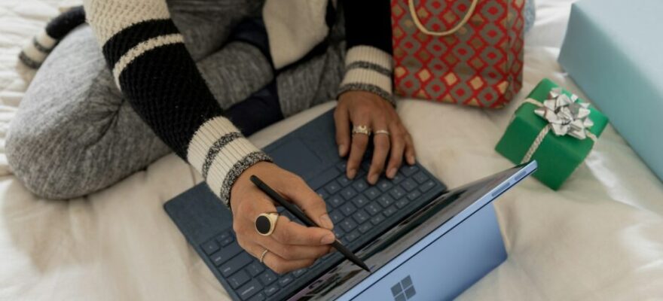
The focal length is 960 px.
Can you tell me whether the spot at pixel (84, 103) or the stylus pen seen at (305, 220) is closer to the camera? stylus pen seen at (305, 220)
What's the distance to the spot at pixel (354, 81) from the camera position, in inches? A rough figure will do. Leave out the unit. 44
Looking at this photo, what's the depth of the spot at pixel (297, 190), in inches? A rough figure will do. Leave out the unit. 34
